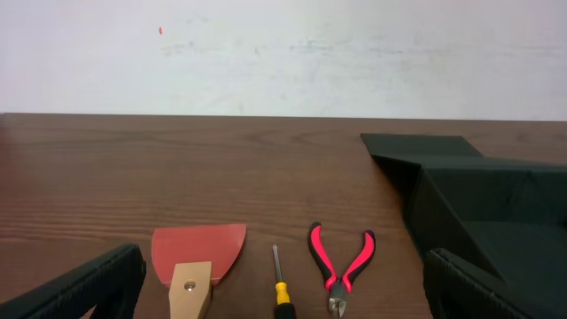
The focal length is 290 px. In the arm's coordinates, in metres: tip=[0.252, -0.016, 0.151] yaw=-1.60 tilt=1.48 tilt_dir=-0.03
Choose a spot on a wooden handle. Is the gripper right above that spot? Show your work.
Wooden handle: pixel (190, 288)
Going straight down, the gripper lands: below the image
Gap right in the image ≈ -0.081 m
Gap up in the image ≈ 0.096 m
Image right, in the arm's axes = (cos(yaw), sin(yaw)) = (cos(-1.60), sin(-1.60)) = (-0.029, -1.000)
Image up, in the arm's axes = (-sin(yaw), cos(yaw)) = (1.000, -0.029)
Move = gap right · image right + gap up · image up = -0.081 · (-0.029, -1.000) + 0.096 · (1.000, -0.029) = (0.098, 0.078) m
Goal = tip + move = (0.252, -0.016) + (0.098, 0.078) = (0.350, 0.062) m
Length of the move = √(0.098² + 0.078²) = 0.125 m
Lined up (within 0.02 m)? 0.125 ≥ 0.02, so no
